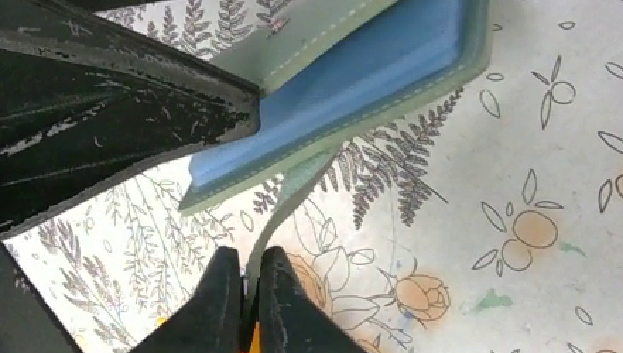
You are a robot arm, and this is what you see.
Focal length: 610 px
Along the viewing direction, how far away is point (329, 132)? Roughly 15.6 cm.
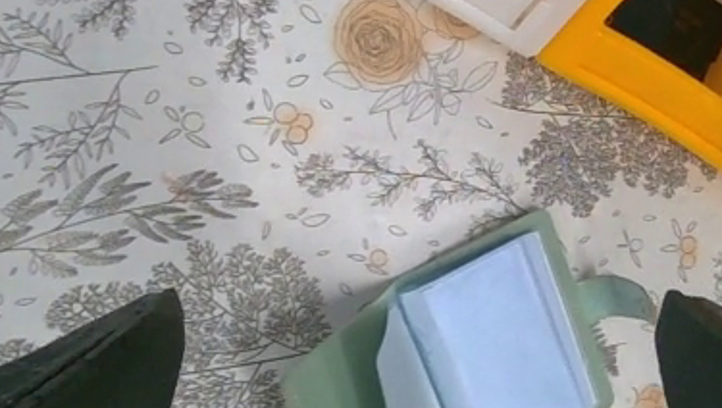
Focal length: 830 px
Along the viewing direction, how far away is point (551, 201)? Roughly 37.9 cm.
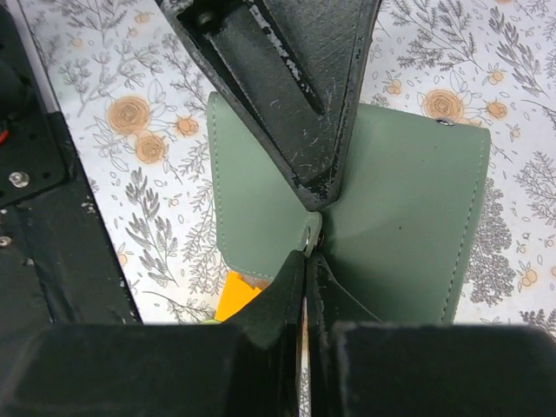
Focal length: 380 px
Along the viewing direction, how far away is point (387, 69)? Roughly 37.1 cm.
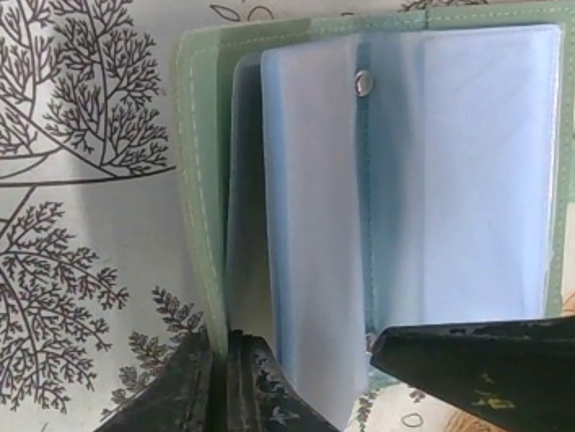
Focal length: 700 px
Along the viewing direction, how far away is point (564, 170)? Roughly 22.6 cm.
